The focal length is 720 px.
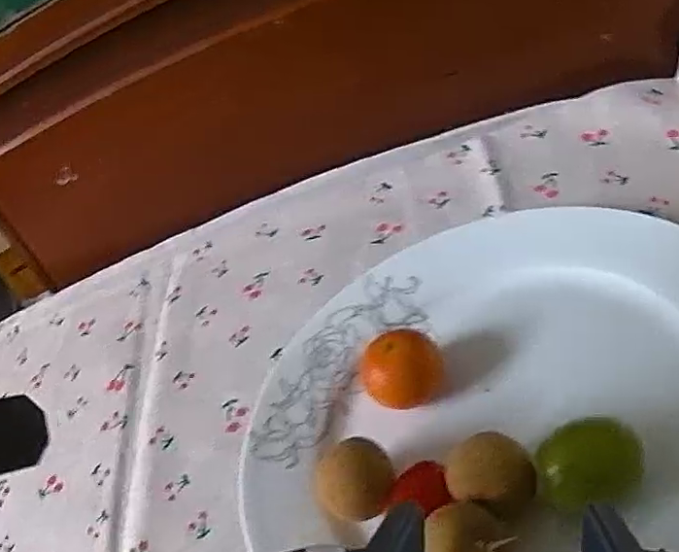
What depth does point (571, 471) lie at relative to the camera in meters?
0.194

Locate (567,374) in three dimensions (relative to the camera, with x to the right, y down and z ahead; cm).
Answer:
(8.2, 3.5, 25.0)

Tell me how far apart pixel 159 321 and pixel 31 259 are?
5.57 inches

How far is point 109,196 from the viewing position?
0.428 metres

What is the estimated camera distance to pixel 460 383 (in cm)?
26.7

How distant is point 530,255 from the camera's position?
0.295 m

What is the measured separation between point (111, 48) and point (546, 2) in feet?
0.753

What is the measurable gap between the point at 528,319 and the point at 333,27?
18.5 cm

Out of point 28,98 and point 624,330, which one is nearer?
point 624,330

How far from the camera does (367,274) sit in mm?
320

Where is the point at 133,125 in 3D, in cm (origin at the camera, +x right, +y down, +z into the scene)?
(-12.0, -8.6, 39.7)

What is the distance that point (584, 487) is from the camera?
19.1 cm

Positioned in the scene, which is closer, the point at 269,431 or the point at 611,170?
the point at 269,431

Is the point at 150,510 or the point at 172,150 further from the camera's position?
the point at 172,150

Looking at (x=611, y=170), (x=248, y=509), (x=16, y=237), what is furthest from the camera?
(x=16, y=237)

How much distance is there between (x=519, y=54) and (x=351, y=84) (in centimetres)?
9.1

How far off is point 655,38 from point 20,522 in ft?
1.373

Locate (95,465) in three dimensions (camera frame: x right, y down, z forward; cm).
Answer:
(-12.2, 8.8, 33.1)

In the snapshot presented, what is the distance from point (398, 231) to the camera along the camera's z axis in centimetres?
35.8

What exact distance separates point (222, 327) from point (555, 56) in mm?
225

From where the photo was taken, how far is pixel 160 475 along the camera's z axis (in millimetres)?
305

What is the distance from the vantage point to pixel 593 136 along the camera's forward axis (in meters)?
0.350

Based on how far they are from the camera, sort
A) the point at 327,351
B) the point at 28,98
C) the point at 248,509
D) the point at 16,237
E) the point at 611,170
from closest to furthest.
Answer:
the point at 248,509
the point at 327,351
the point at 611,170
the point at 28,98
the point at 16,237
